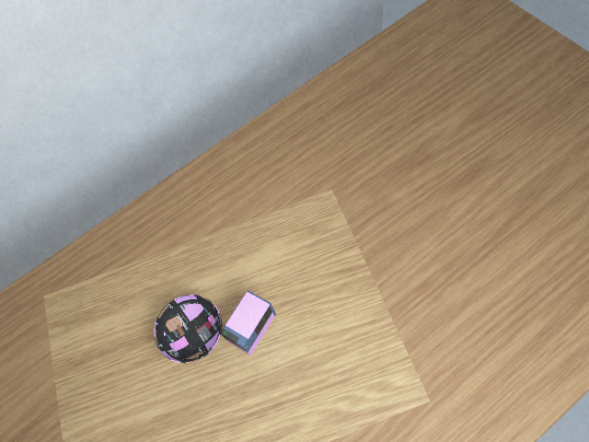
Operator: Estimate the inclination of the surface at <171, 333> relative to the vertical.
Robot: 51 degrees
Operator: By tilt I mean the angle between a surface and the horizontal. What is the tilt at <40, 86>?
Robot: 90 degrees
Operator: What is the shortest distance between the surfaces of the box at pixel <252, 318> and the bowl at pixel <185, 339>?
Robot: 0.005 m
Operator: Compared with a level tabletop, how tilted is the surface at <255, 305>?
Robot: 0 degrees
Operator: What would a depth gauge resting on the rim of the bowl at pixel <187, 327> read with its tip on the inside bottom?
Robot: 0.031 m
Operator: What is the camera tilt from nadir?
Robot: 27 degrees
